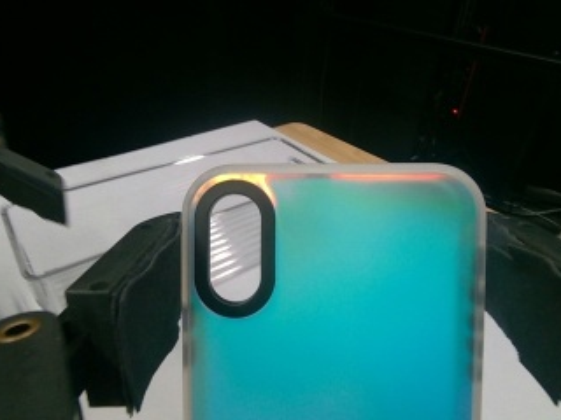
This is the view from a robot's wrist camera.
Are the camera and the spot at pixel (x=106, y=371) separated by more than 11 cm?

nope

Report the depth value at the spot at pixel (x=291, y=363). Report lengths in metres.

0.080 m

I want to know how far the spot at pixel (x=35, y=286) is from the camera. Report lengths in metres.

0.231 m

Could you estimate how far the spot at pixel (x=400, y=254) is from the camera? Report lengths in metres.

0.079 m

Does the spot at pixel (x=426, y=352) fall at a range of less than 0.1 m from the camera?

yep

